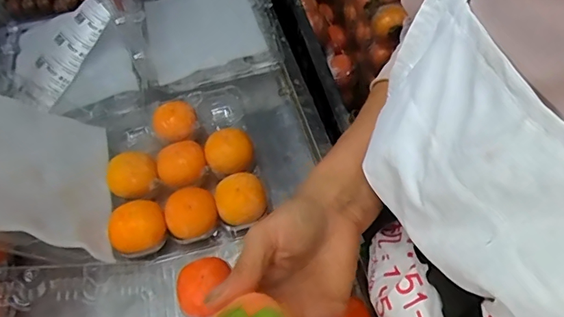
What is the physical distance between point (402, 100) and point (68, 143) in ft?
1.251

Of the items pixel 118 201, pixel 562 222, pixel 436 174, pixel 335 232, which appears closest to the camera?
pixel 562 222

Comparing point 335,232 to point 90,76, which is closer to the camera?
point 335,232

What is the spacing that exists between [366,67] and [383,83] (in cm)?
36.6

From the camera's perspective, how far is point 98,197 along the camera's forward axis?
467mm

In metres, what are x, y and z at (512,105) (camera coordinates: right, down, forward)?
(0.092, -0.021, 0.177)

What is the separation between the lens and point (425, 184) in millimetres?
236

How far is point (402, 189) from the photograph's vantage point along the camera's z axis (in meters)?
0.255

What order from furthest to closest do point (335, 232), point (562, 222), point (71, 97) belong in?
point (71, 97) > point (335, 232) > point (562, 222)

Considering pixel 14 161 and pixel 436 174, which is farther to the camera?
pixel 14 161

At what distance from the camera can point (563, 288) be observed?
16.6 centimetres

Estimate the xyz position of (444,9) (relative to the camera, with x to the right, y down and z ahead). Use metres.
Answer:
(0.088, -0.081, 0.239)

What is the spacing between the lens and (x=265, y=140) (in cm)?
53.8

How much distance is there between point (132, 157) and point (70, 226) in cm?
10.3

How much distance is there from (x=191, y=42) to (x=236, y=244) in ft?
1.007

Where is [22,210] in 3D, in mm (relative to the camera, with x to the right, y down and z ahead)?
(-234, 47, 401)

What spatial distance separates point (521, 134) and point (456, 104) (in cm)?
4.4

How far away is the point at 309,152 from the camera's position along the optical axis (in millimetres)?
539

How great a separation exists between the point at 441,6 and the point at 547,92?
0.303 ft

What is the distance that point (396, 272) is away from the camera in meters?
0.338

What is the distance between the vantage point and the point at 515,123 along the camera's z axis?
17.4 centimetres

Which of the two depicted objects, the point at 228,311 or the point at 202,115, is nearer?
the point at 228,311

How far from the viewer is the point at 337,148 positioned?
345 mm
